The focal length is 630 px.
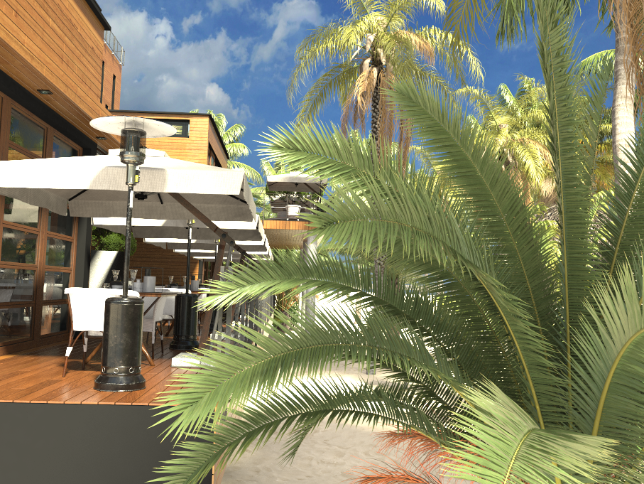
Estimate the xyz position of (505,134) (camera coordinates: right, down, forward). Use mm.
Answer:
(5801, -3399, 20026)

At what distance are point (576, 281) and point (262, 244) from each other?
897cm

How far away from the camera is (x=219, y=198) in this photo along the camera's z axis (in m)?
7.85

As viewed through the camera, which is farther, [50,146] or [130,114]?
[130,114]

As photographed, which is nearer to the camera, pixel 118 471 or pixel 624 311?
pixel 624 311

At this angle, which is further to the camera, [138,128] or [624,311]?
[138,128]

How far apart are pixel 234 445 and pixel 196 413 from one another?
2.43 ft

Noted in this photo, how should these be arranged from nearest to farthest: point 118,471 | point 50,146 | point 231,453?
point 231,453
point 118,471
point 50,146

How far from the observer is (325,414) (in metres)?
3.75

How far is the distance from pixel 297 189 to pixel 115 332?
72.7ft

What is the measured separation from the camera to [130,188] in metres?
5.14

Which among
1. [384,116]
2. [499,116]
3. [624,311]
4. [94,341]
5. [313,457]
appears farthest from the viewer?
[499,116]

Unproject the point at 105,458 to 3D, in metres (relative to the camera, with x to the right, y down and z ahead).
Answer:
(-1.51, 1.51, 4.39)

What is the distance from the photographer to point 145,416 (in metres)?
4.43

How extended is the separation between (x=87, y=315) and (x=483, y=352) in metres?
3.41

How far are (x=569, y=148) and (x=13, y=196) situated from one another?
17.5 feet

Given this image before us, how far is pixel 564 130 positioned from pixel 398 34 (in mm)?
16377

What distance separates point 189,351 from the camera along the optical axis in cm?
799

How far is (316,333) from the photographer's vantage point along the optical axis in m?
3.45

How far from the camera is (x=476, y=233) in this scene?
4.26m

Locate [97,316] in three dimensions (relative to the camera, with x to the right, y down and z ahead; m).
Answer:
(-2.00, 0.66, 5.58)

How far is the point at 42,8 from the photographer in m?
7.32

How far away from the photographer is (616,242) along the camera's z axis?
403 cm
